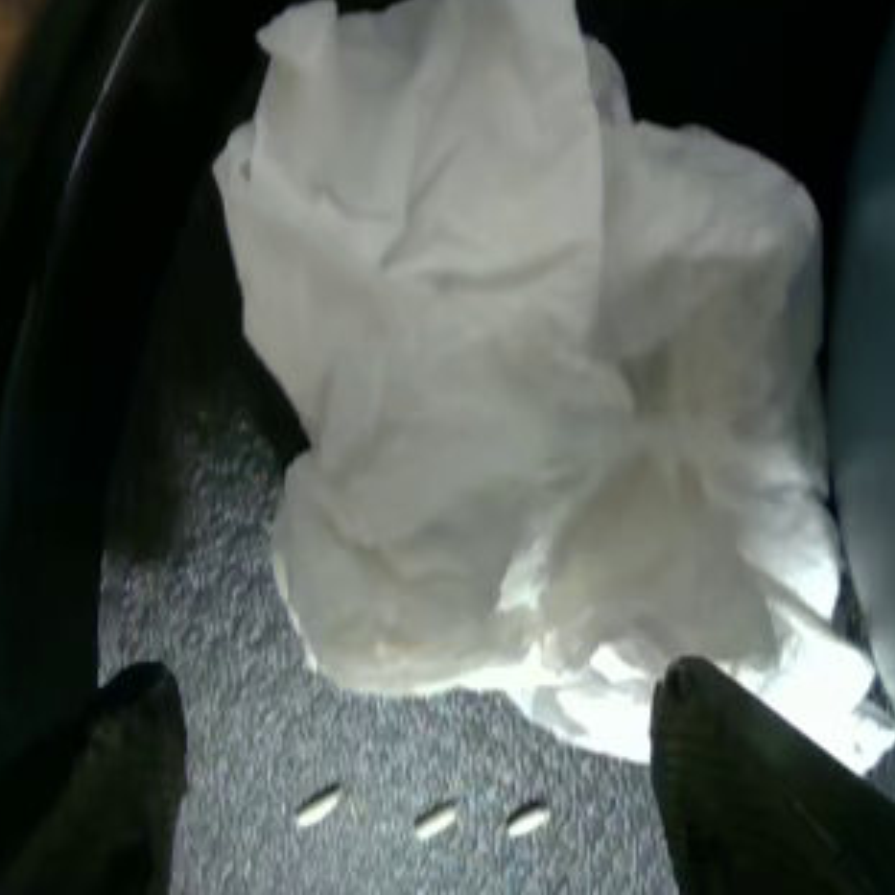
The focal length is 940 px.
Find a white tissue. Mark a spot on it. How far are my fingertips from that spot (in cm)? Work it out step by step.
Where the fingertips would meet: pixel (413, 708), depth ≈ 9.5 cm
White tissue: pixel (525, 263), depth ≈ 8.3 cm
Ahead = object depth - fingertip depth = 8.3 - 9.5 = -1.2 cm
Right of the fingertips ≈ 1.0 cm
Down from the fingertips ≈ -4.4 cm
Total distance = √(ahead² + right² + down²) = √((-1.2)² + 1.0² + (-4.4)²) = 4.7 cm
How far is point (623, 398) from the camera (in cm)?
8.9
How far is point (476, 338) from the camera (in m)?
0.084
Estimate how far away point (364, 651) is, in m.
0.090
